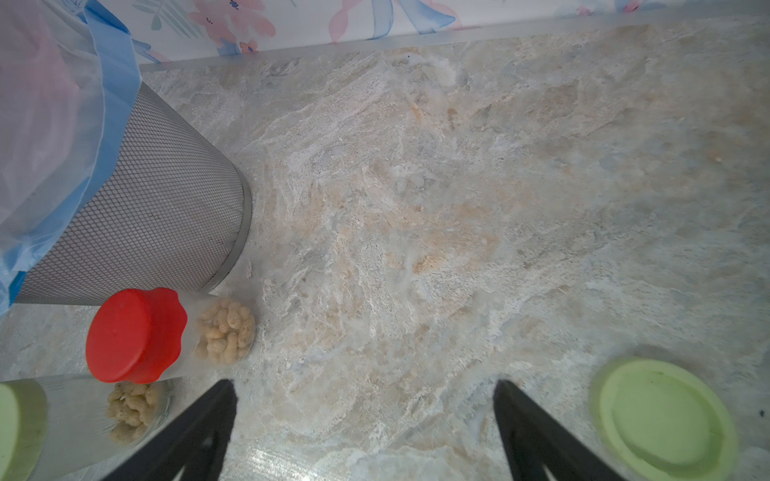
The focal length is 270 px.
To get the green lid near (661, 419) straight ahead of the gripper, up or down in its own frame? down
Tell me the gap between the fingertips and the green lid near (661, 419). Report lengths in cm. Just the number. 26.4
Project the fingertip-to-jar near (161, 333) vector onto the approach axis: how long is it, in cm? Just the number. 9.4
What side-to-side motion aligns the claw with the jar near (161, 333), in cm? left 16.2
